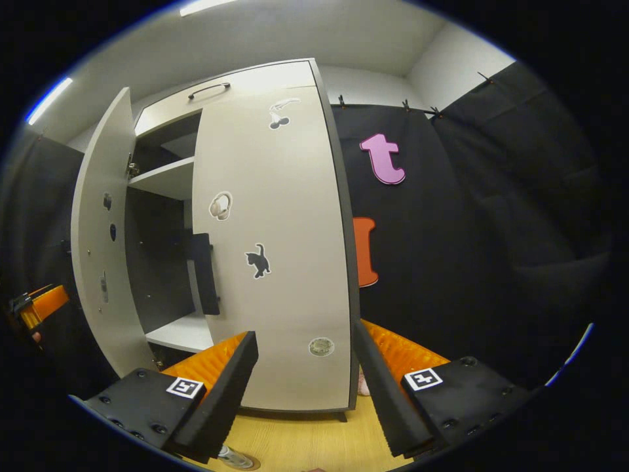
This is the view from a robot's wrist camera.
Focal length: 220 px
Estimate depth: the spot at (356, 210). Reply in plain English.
In this image, the depth of the spot at (356, 210) is roughly 861 millimeters.

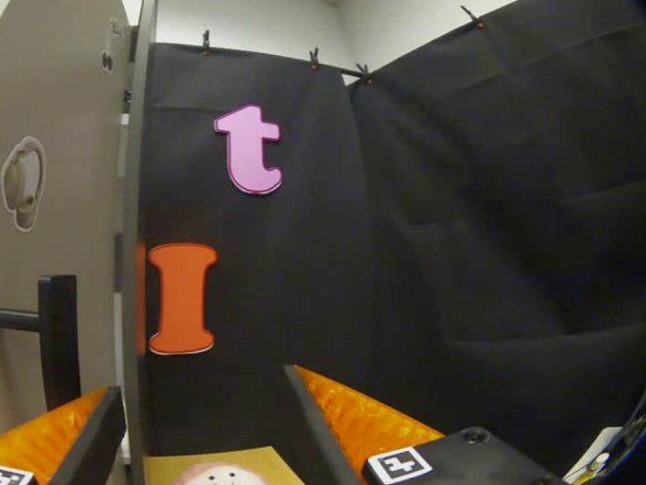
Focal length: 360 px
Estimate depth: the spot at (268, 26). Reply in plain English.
In this image, the depth of the spot at (268, 26) is roughly 1618 millimeters.

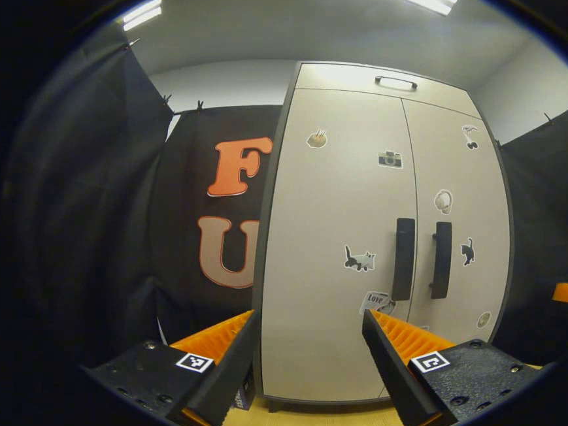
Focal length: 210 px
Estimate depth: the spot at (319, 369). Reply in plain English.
In this image, the depth of the spot at (319, 369) is roughly 265 millimeters.

